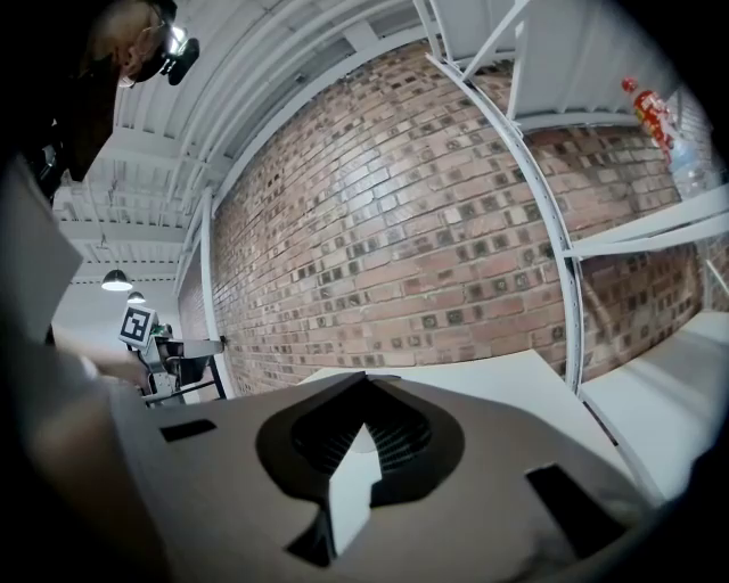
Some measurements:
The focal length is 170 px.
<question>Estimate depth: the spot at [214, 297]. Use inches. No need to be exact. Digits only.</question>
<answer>61</answer>
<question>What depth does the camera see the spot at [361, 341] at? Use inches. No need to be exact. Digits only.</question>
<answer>26</answer>
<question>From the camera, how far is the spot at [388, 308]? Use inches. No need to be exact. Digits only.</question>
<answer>23</answer>
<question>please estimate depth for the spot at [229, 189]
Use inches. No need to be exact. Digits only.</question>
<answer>52</answer>
